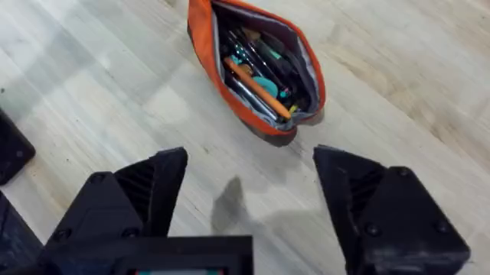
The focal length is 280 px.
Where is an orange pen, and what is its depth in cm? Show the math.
Location: (256, 85)
Edge pixels: (224, 59), (290, 118)
Apparent size = sqrt((290 - 224)^2 + (118 - 59)^2) = 89 px
Real size ≈ 11.3 cm
Distance from the camera = focal length * real size / apparent size = 280 * 11.3 / 89 = 35.6 cm
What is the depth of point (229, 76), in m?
0.352
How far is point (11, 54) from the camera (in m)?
0.437
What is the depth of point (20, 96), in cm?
42.0
